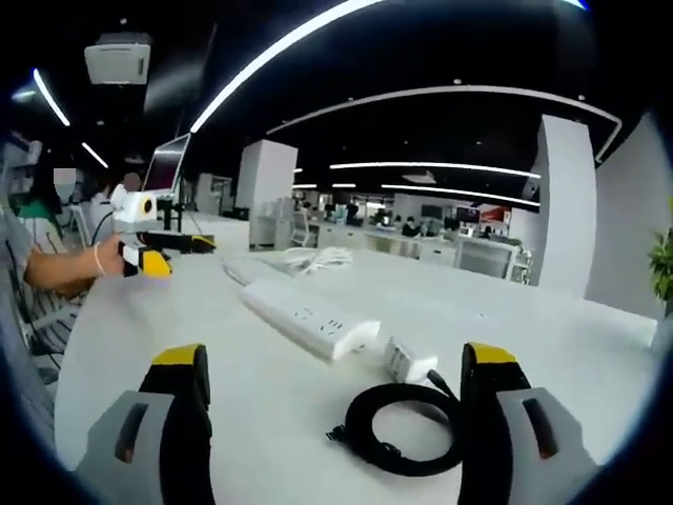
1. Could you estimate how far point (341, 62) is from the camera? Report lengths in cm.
approx. 197.4 centimeters
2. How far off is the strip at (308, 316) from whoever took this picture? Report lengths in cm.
approx. 26.7 centimeters
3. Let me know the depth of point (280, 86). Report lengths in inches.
approx. 102.4 inches
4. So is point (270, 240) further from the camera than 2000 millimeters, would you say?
yep
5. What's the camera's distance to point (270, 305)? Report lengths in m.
approx. 0.292 meters
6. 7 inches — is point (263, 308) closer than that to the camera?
nope
